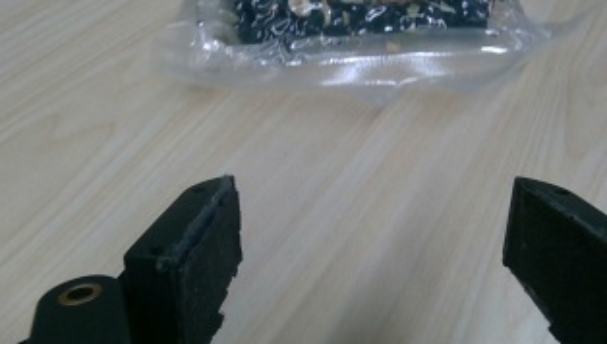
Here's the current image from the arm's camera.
<question>Checking: how far is the surface at column 86, row 153 from my camera right now? Answer in cm. No need to be exact. Answer in JSON.</question>
<answer>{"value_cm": 17}</answer>
<question>How far from the camera would you say the packet at column 352, row 4 is? Answer in cm. No need to be exact. Answer in JSON.</question>
<answer>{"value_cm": 20}</answer>
<question>What's the range from the camera to the surface at column 497, row 315? Answer in cm. No need to be exact. Answer in JSON.</question>
<answer>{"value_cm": 14}</answer>
<question>Depth-wise, the surface at column 145, row 113 or the surface at column 116, row 14: which comes first? Answer in JSON.</question>
<answer>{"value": "surface at column 145, row 113"}</answer>
